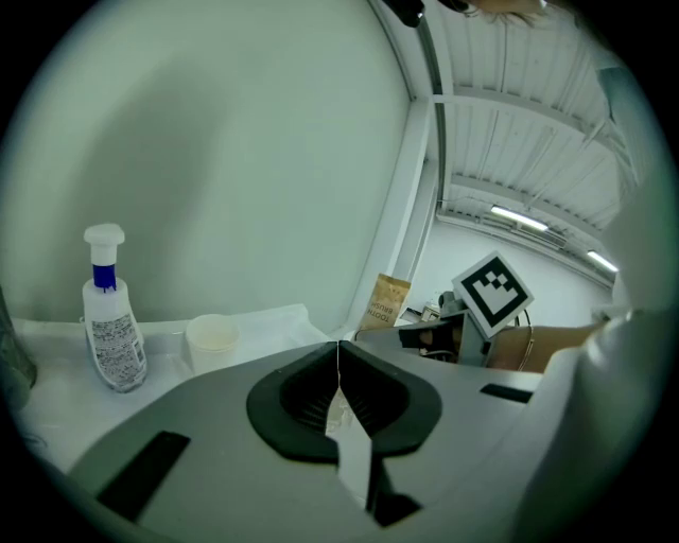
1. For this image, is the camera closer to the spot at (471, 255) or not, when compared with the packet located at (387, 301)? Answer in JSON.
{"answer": false}
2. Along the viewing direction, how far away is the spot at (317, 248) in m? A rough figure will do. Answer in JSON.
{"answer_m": 0.62}
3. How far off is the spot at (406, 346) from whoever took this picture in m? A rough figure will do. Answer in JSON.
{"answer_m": 0.15}
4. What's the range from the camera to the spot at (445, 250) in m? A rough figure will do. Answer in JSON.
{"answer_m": 3.26}
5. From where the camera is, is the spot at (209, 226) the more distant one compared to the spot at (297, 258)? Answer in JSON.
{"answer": false}
